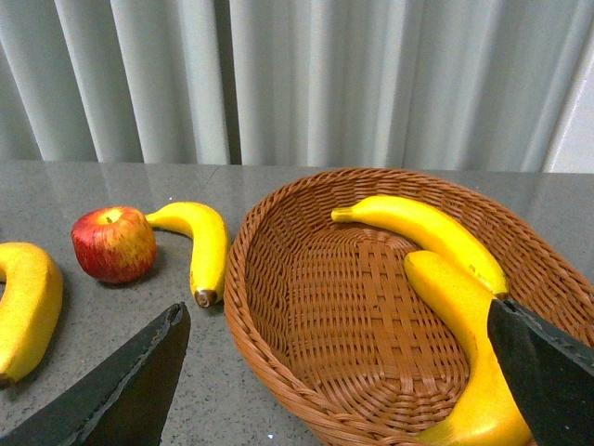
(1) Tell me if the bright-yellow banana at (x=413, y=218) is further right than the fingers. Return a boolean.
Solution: True
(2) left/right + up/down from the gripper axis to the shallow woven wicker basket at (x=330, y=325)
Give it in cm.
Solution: Right: 1.8 centimetres / down: 14.8 centimetres
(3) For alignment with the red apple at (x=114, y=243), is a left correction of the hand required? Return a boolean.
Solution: True
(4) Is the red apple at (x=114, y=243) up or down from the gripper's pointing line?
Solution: Down
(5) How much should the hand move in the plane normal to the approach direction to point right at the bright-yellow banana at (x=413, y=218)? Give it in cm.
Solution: Right: 11.2 centimetres / down: 11.6 centimetres
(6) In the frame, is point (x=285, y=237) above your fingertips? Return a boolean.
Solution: True
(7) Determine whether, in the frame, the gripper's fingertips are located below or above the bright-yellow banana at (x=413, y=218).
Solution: Below
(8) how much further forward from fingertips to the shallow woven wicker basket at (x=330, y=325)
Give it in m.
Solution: 0.143 metres
